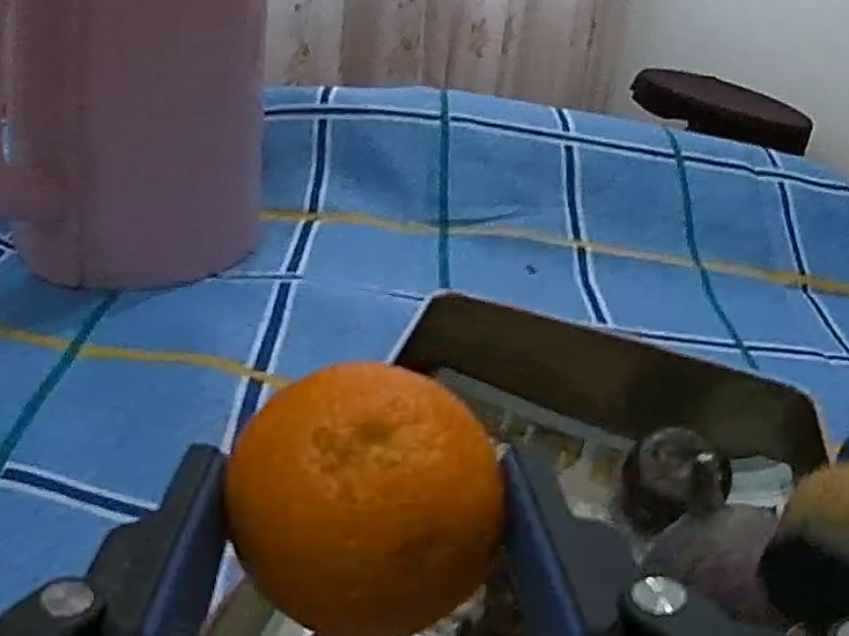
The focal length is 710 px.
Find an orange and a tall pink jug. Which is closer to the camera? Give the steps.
Orange: at (360, 496), depth ≈ 9.7 cm
Tall pink jug: at (109, 27), depth ≈ 27.0 cm
Depths: 9.7 < 27.0
Closer: orange
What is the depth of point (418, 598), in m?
0.097
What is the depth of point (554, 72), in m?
2.086
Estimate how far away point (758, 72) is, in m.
2.193
